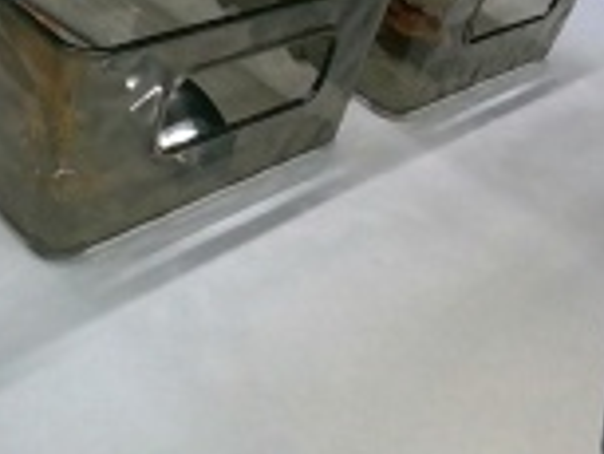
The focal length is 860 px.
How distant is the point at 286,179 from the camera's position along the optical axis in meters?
0.34

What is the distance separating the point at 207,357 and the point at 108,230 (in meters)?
0.06

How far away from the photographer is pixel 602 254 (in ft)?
1.18

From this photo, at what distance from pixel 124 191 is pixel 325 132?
0.11 metres

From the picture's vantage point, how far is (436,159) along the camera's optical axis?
37.8cm

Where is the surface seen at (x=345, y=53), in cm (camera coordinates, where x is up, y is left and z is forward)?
(6.3, -1.5, 32.1)

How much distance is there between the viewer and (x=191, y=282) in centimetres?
27.7

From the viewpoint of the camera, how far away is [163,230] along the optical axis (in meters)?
0.29

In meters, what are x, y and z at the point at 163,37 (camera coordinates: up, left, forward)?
(0.052, 0.039, 0.237)

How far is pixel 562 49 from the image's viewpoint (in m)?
0.51

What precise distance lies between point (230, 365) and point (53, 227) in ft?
0.23

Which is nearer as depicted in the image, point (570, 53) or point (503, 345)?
point (503, 345)

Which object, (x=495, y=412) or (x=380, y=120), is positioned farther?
(x=380, y=120)

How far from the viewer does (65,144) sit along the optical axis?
0.779ft

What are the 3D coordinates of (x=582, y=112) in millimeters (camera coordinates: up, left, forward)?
(58, -141, 453)

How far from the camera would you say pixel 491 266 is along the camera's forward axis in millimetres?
331

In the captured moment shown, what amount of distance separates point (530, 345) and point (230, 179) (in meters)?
0.12

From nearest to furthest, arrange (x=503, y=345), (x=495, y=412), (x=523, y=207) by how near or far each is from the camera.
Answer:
(x=495, y=412) < (x=503, y=345) < (x=523, y=207)

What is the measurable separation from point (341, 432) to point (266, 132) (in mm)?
117

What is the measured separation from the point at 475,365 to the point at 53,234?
14.3cm

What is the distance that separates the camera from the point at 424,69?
381mm

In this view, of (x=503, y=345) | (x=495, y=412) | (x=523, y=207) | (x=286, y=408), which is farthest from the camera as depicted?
(x=523, y=207)

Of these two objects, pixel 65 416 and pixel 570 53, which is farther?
pixel 570 53
